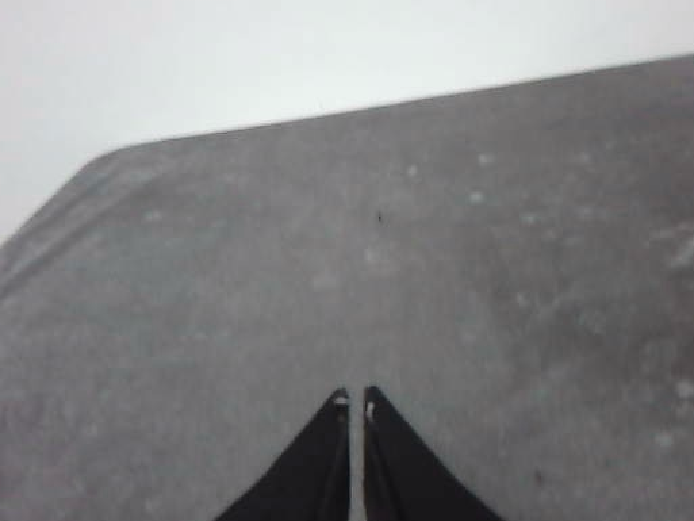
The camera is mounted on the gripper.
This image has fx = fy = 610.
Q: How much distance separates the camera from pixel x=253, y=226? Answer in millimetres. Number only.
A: 504
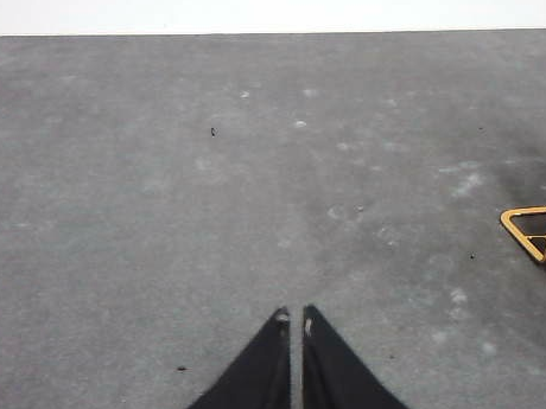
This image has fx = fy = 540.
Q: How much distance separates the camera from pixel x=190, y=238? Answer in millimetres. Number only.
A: 340
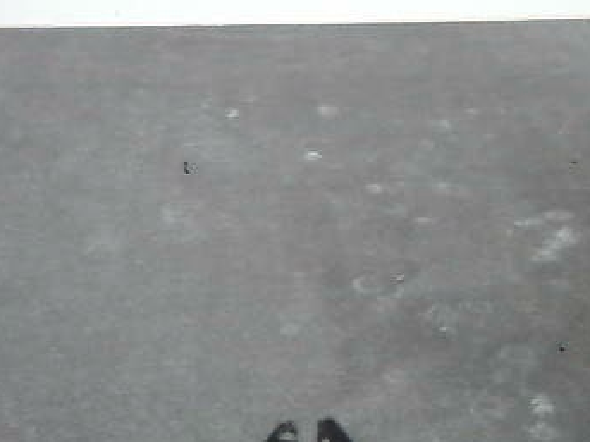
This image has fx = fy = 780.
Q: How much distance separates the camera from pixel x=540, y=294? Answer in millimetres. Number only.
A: 355
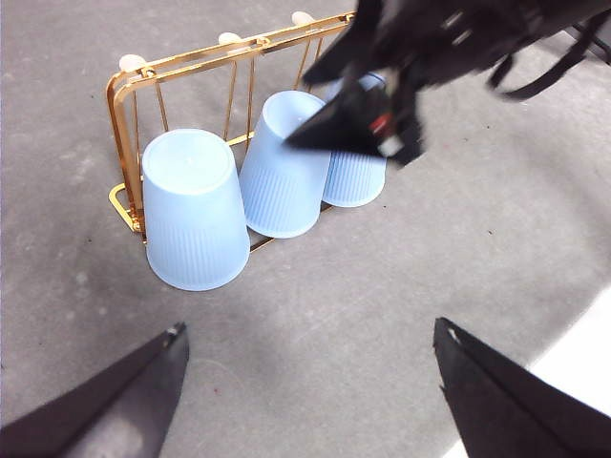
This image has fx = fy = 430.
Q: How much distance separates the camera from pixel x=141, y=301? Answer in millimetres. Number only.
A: 372
